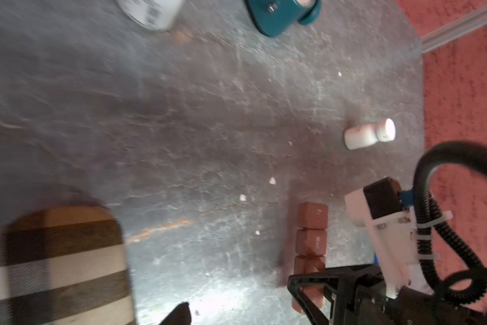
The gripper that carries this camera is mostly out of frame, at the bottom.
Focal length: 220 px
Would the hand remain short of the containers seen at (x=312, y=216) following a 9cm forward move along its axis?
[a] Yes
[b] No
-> a
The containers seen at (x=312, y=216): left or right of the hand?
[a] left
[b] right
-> b
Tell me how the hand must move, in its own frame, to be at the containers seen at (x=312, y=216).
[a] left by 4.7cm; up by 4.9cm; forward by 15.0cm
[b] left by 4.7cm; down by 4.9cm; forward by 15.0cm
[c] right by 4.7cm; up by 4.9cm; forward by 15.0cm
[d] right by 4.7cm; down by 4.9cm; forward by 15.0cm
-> d
